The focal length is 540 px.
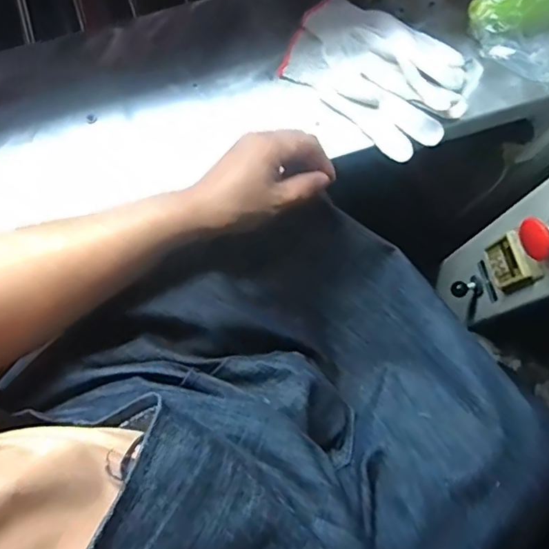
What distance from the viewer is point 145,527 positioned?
0.209 meters

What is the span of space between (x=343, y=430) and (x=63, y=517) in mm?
338

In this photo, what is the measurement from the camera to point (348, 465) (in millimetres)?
483

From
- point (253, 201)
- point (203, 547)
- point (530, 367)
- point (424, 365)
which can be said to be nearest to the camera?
point (203, 547)

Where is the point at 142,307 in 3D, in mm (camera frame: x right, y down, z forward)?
(-108, 26, 436)

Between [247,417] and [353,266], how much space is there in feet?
0.627

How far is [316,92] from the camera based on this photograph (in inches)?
21.75

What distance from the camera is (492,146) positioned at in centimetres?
75.7

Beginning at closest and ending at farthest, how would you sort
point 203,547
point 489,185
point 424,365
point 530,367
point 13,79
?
point 203,547
point 424,365
point 13,79
point 530,367
point 489,185

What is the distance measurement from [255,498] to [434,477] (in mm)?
225

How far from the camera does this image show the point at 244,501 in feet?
0.830

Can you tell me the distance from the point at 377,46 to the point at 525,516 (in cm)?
44.8

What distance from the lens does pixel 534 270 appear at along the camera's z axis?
522mm

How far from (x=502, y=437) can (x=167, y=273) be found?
0.299m

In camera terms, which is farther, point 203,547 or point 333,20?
point 333,20

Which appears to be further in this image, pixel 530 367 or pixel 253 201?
pixel 530 367

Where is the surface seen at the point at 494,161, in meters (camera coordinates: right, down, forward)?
(0.313, -0.162, 0.767)

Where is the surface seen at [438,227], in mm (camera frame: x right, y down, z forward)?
(254, -73, 840)

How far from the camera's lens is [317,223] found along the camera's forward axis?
19.70 inches

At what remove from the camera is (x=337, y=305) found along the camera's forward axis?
519 millimetres

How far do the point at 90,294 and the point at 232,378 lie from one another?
13.8 cm

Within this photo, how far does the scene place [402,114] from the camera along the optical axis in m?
0.544

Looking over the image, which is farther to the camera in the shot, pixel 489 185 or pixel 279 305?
pixel 489 185
